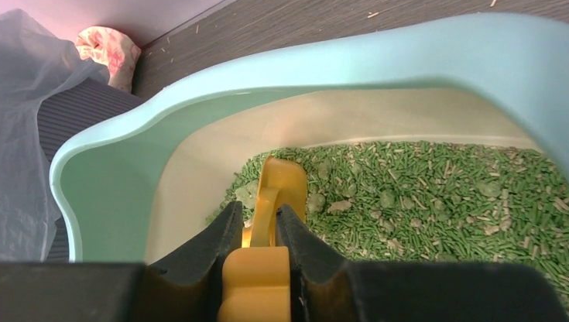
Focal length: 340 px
How far back from the lens is the orange scoop located at <282, 186> (millimeters)?

201

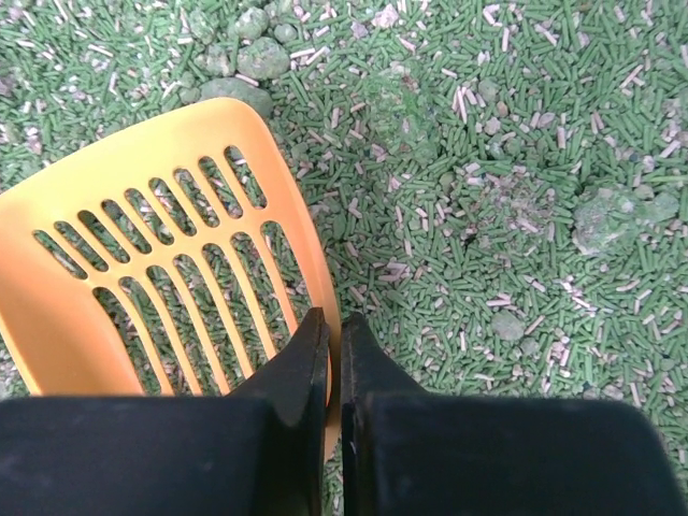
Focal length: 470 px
How far back from the lens is the scoop located at <141, 247> (millimeters)?

150

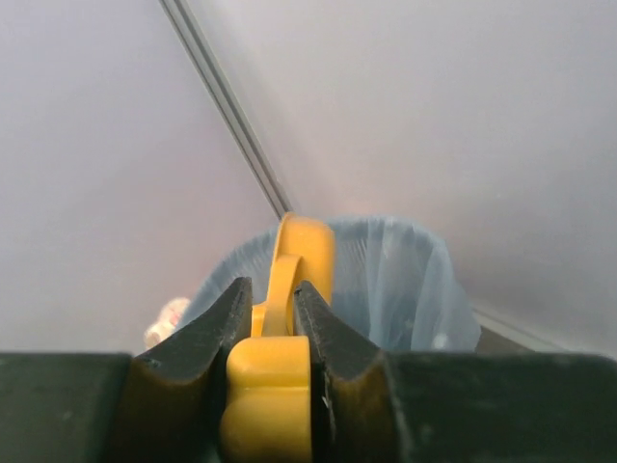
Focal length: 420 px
How far back from the lens is the surface at <25, 414> (millimeters)?

30

